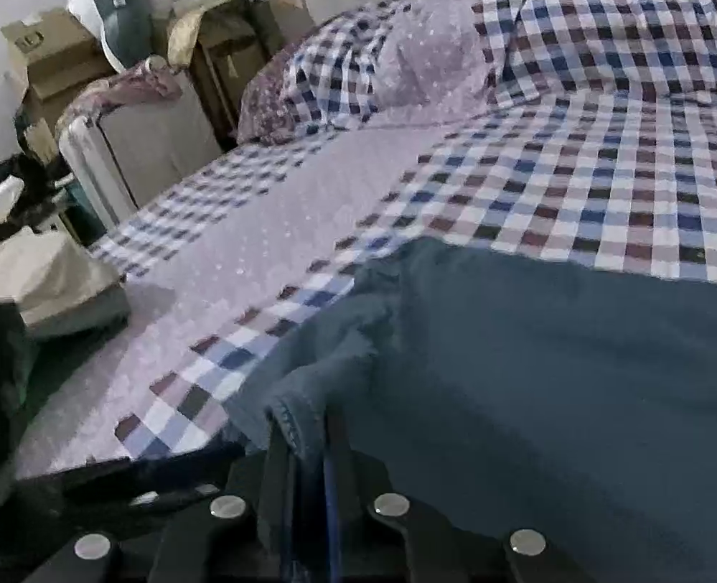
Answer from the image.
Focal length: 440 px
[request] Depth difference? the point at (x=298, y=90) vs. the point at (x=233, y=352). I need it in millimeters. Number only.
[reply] 539
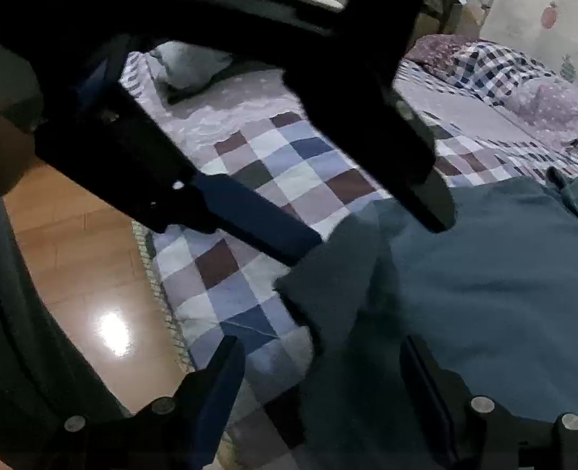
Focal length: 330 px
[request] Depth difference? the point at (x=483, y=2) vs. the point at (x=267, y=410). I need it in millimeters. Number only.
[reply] 954
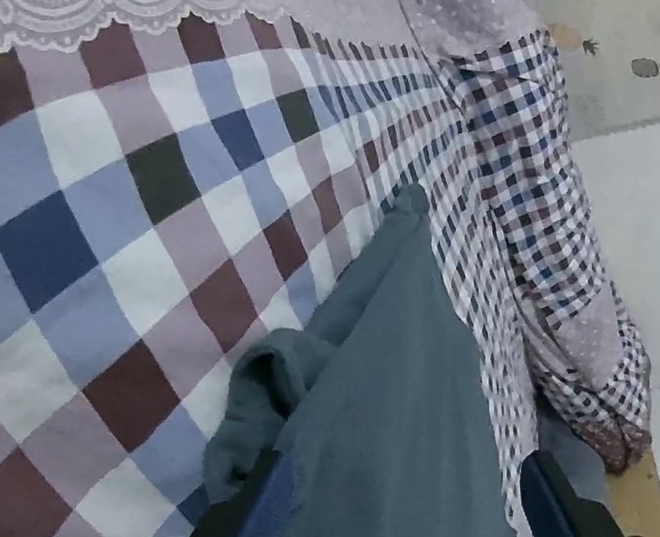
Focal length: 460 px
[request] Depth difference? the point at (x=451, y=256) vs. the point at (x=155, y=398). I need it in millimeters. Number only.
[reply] 431
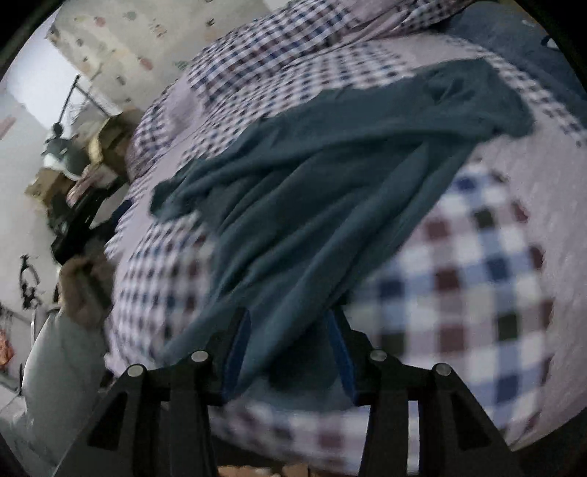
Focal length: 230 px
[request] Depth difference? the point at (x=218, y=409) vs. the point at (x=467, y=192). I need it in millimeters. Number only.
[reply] 47
